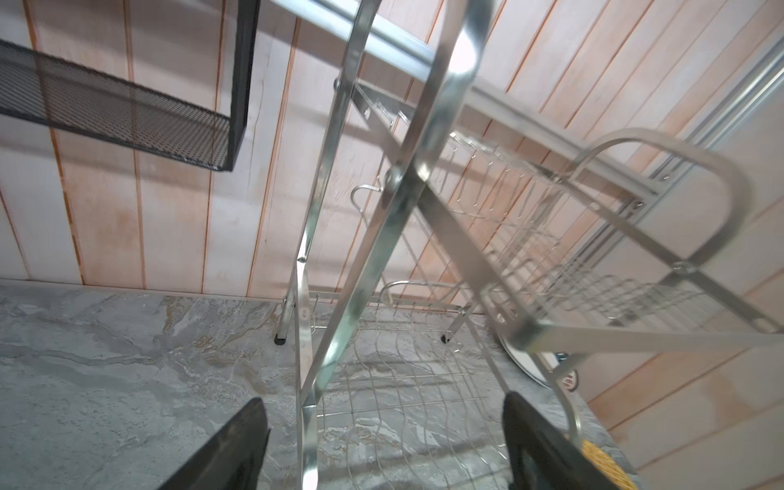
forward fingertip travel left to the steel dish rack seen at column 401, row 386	22.3cm
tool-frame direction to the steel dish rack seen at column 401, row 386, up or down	down
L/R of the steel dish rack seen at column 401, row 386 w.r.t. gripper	right
